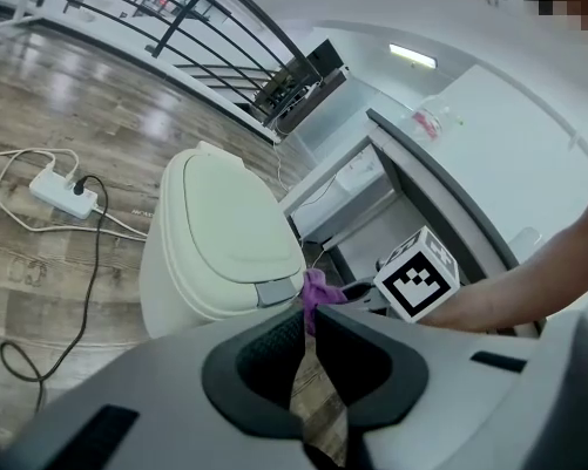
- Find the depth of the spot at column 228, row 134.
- Around 136 cm.
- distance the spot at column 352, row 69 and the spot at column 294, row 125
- Around 344 cm.
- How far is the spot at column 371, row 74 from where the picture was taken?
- Around 303 cm.
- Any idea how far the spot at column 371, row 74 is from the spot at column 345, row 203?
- Around 442 cm.
